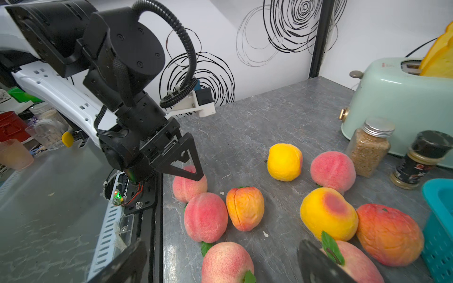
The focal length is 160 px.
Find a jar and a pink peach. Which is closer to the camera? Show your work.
Jar: at (368, 146), depth ~ 29.2 cm
Pink peach: at (206, 213), depth ~ 25.6 cm
Depths: 25.6 < 29.2
Answer: pink peach
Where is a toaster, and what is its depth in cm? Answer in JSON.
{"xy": [395, 94], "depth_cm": 29.8}
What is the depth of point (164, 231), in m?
0.318
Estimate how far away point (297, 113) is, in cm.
53.4
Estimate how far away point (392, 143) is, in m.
0.337
